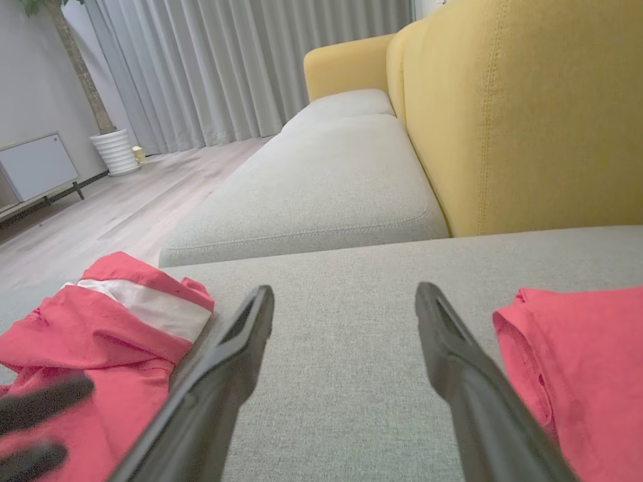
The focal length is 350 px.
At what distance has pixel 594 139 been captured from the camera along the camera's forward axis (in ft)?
1.463

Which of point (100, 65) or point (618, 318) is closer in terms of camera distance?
point (618, 318)

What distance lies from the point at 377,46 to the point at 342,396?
2.796 metres

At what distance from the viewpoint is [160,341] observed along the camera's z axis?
28.9 centimetres

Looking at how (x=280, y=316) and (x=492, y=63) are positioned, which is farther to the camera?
(x=492, y=63)

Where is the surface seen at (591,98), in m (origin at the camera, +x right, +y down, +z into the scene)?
(0.338, -0.180, 0.428)

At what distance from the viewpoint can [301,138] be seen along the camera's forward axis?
122.4cm

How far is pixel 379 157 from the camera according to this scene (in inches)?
34.90

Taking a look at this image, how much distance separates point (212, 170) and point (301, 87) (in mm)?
1424

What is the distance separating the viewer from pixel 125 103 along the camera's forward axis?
3.913m

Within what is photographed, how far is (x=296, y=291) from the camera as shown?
14.68 inches

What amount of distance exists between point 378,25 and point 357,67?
1.052 m

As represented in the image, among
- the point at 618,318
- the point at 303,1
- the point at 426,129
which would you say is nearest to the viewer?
the point at 618,318

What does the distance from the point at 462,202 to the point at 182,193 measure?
2161 millimetres

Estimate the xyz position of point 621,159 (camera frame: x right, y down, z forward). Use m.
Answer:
(0.404, -0.111, 0.452)

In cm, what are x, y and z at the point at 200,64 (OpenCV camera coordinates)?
(-119.7, -175.5, 366.9)

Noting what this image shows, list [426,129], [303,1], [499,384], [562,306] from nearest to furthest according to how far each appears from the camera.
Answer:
[499,384], [562,306], [426,129], [303,1]

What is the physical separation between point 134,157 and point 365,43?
92.68 inches

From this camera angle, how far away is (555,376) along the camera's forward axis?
0.186 m

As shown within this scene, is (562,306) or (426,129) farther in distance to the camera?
(426,129)

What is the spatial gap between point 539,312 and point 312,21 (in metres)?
3.817

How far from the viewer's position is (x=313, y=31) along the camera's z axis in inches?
135.59

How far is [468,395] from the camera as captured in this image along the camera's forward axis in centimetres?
6.8
